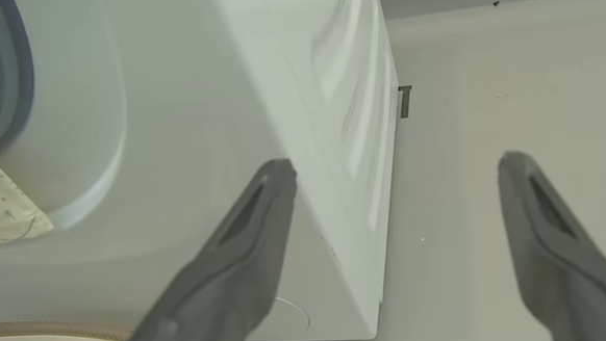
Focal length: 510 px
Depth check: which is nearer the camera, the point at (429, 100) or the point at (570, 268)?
the point at (570, 268)

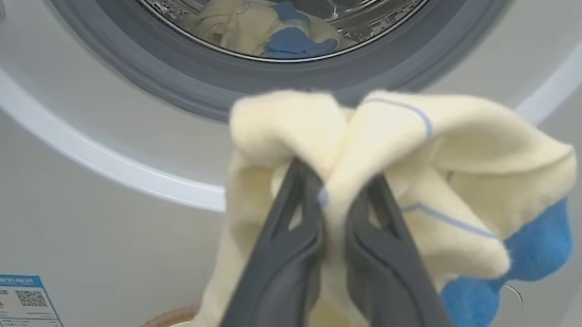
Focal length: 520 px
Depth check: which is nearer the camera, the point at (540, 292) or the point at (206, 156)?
the point at (206, 156)

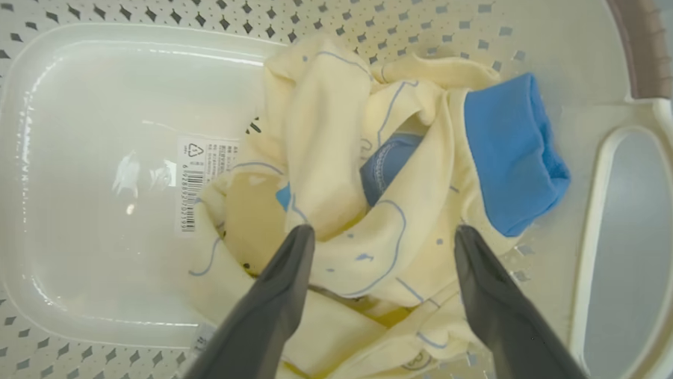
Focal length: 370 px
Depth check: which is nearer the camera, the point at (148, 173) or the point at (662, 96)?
the point at (662, 96)

